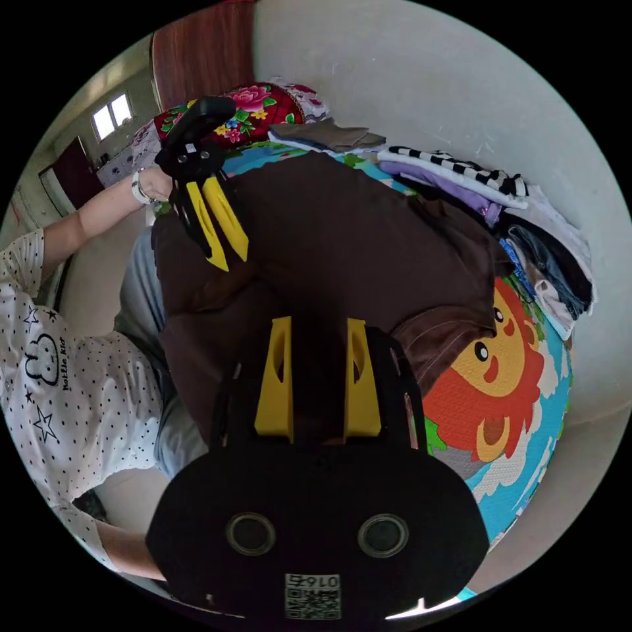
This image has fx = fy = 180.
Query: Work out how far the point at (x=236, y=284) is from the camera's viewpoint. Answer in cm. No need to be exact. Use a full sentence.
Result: Relative to the camera, the point at (x=236, y=284) sits at a depth of 24 centimeters.
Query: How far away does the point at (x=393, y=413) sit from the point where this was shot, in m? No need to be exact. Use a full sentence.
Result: Along the camera's viewing axis, the point at (x=393, y=413) is 0.06 meters out.
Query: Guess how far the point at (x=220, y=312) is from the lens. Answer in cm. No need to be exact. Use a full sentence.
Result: The z-distance from the camera to the point at (x=220, y=312) is 22 centimeters.
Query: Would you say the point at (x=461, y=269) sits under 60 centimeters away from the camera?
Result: yes
